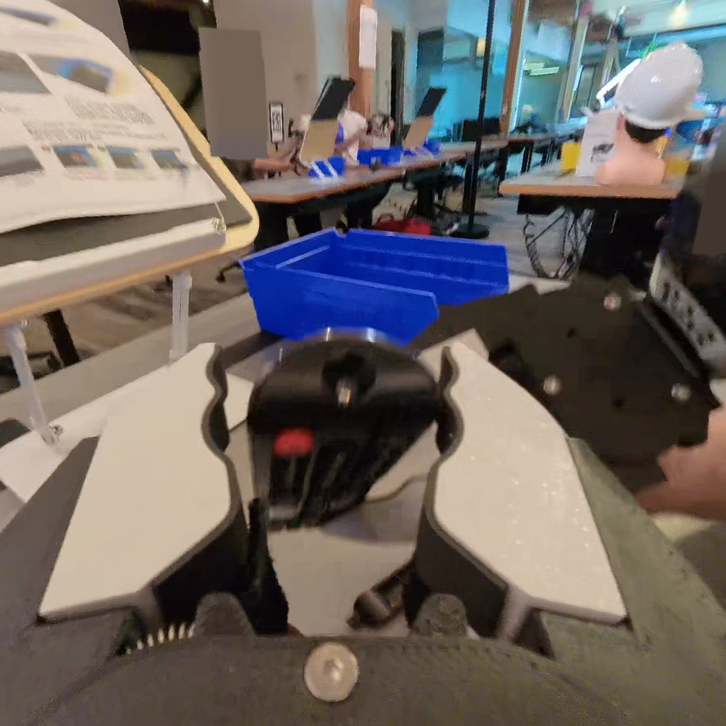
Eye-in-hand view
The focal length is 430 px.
Let me know how far beyond the point at x=672, y=388 the point at x=342, y=125 sits along the viewing direction. Answer in a sentence. From the camera, the point at x=342, y=125 is more distant than the point at x=672, y=388 by 3226 millimetres.
Range to the point at x=143, y=339? Answer in a sentence. The estimated depth of the point at x=143, y=339 from the camera is 593 millimetres.
From the camera's point of view, how much farther is the point at x=596, y=168 than the point at x=269, y=371? Answer in a sentence. The range offset of the point at x=596, y=168 beyond the point at x=269, y=371 is 1718 millimetres.
distance camera the point at x=305, y=479
Answer in a sentence. The distance from the camera to the point at x=305, y=479 is 112 millimetres.
